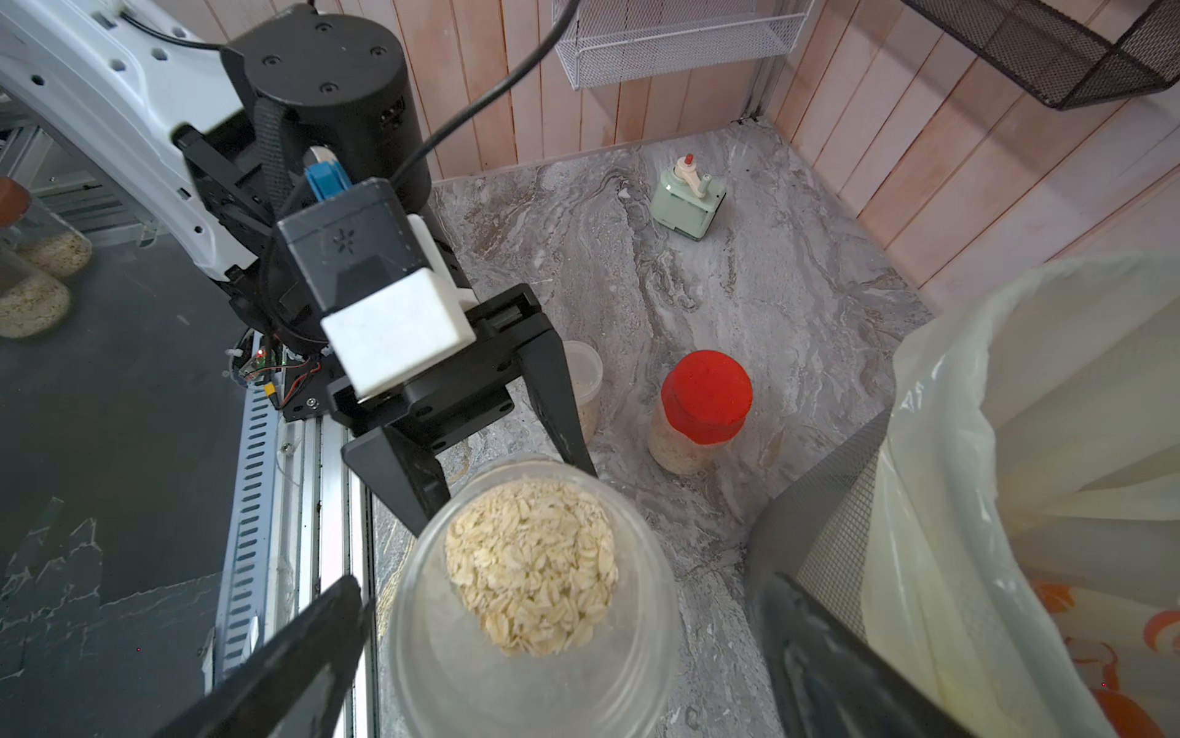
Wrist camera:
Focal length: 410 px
the red lid at (707,393) how wide
A rough figure will do.
About 7 centimetres.
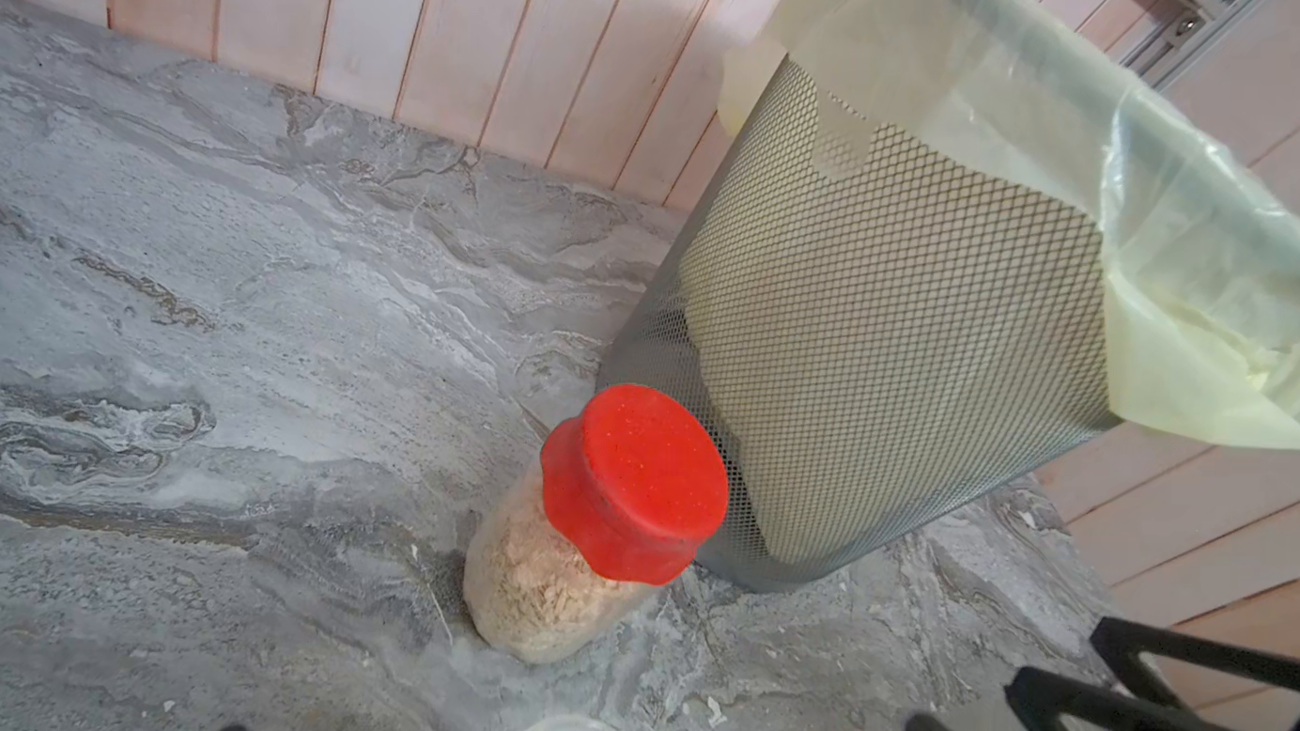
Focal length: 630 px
the lid at (633,469) how wide
A rough figure will do.
About 7 centimetres.
